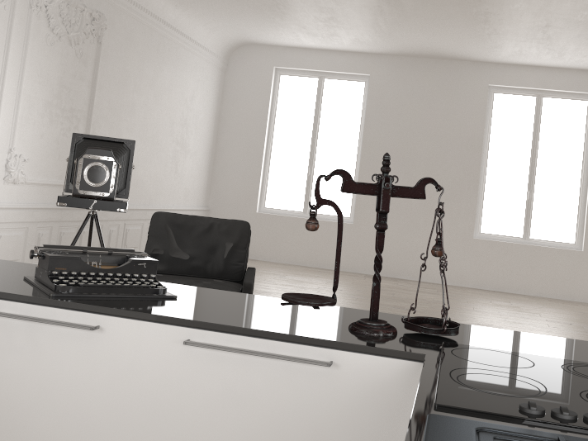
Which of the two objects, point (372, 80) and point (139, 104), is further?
point (372, 80)

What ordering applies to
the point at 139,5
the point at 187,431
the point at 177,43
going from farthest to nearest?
the point at 177,43 > the point at 139,5 > the point at 187,431

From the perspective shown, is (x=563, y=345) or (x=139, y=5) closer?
(x=563, y=345)

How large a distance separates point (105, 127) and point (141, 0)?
1.80 m

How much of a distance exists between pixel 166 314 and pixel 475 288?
10774 mm

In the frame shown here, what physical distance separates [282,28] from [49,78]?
15.0 feet

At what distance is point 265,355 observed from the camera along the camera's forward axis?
1.81m

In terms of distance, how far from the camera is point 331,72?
504 inches

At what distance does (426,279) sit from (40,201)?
6.70 metres

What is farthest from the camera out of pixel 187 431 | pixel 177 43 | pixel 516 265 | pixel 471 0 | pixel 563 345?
pixel 516 265

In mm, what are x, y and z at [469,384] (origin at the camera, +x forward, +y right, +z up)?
(1471, 350, -325)

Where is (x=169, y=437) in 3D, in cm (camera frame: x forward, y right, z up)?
(190, -31, -54)

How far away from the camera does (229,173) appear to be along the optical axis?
13134mm

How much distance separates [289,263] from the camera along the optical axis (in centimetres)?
1291

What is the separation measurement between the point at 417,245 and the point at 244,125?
3729mm

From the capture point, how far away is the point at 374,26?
10506mm

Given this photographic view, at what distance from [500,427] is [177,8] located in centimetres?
1002

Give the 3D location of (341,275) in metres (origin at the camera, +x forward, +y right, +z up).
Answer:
(11.94, 0.78, -0.88)

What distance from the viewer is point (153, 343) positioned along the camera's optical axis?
1910 millimetres

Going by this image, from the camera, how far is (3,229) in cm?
749

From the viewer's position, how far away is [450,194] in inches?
483

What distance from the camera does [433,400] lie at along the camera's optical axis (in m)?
1.35
